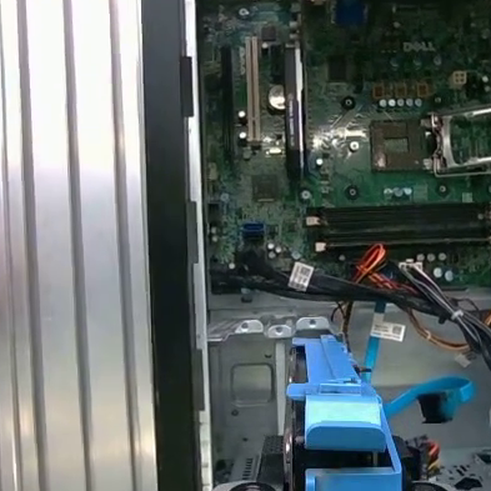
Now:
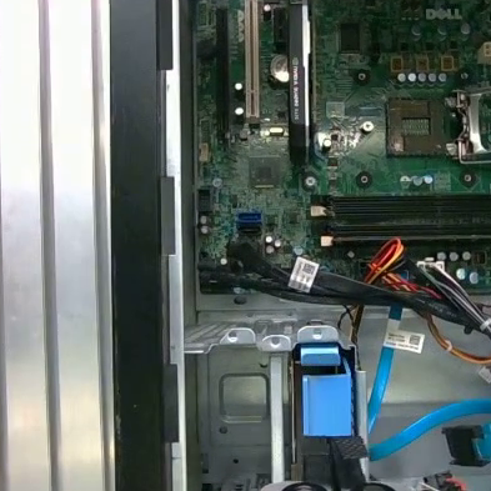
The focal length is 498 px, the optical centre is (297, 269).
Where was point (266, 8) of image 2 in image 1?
[264, 45]
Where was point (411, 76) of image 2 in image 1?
[391, 102]
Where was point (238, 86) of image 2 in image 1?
[241, 114]
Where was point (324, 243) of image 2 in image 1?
[318, 248]
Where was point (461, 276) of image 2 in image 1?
[438, 274]
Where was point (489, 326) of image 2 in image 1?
[458, 316]
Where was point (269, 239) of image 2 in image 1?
[270, 245]
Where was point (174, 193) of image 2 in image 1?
[196, 214]
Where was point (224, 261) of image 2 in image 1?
[232, 266]
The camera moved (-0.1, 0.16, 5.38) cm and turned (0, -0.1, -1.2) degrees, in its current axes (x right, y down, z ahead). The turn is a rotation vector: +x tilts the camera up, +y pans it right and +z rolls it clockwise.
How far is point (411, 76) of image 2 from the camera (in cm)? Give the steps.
Same point in image 1: (391, 102)
Lens distortion: small
Corrected for the turn = (391, 102) rotated by (0, 0.1, 1.2) degrees = (395, 104)
Disparity in y = 104 − 76 = 28 px
Pixels from centre = 104 − 269 = -165 px
Depth = (focal length × move down − pixels from centre × move ahead) ÷ disparity = (498 × 0.16 − (-165) × 5.38) ÷ 28 = (79.68 − (-887.7)) ÷ 28 = 967.38 ÷ 28 = 34.5 cm
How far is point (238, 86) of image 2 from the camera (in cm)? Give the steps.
Same point in image 1: (241, 114)
Lens distortion: small
Corrected for the turn = (241, 114) rotated by (0, 0.1, 1.2) degrees = (245, 113)
Disparity in y = 113 − 86 = 27 px
Pixels from centre = 113 − 269 = -156 px
Depth = (focal length × move down − pixels from centre × move ahead) ÷ disparity = (498 × 0.16 − (-156) × 5.38) ÷ 27 = (79.68 − (-839.28)) ÷ 27 = 918.96 ÷ 27 = 34.0 cm
